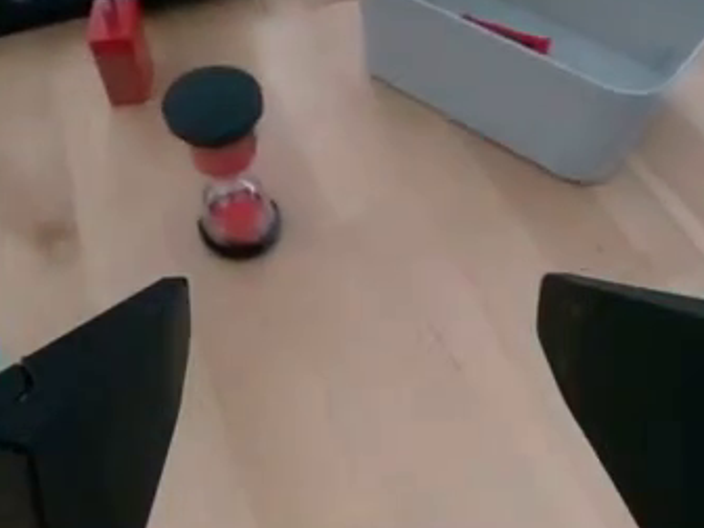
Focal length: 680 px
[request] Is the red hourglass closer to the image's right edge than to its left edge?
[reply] no
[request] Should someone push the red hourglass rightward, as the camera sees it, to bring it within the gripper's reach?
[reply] yes
